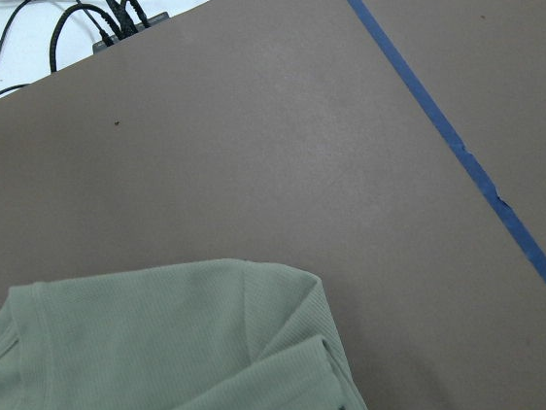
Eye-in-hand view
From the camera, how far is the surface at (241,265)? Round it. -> I'd say 29 cm.
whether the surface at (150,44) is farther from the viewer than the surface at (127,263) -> Yes.
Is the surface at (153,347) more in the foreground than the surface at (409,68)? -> Yes.
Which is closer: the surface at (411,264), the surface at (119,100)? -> The surface at (411,264), I think.
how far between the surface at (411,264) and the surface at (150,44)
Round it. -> Roughly 28 cm in a straight line.
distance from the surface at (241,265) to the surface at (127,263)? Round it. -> It comes to 8 cm.
